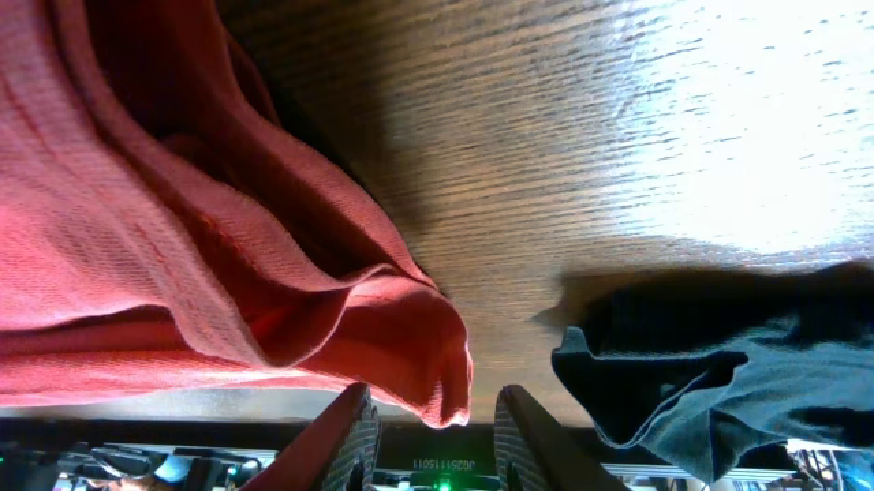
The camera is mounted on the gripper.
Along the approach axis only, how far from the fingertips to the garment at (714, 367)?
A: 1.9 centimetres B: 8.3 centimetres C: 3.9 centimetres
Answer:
C
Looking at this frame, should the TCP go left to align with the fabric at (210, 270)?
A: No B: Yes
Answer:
B
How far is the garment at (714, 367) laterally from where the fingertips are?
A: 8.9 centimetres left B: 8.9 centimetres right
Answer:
B
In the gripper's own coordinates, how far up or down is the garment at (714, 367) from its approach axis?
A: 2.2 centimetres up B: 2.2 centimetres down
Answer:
B
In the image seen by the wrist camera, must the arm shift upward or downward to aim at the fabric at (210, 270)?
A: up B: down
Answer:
A
